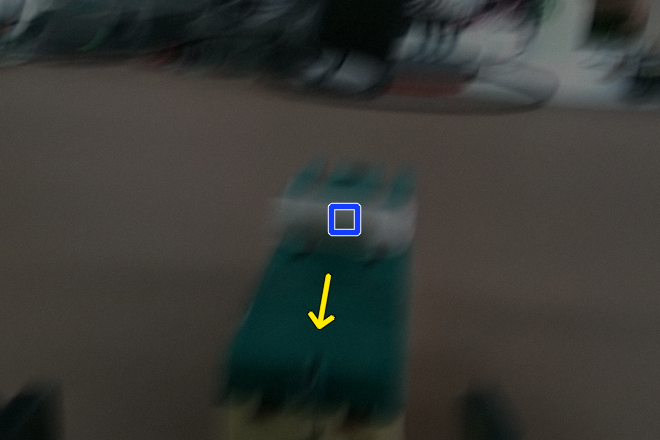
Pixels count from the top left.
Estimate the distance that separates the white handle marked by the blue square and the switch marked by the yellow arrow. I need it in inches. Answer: About 1.2 inches
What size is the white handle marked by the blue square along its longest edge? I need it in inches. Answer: About 1.5 inches
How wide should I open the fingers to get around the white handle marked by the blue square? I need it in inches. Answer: About 0.6 inches
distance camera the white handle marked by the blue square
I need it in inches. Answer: About 7.5 inches
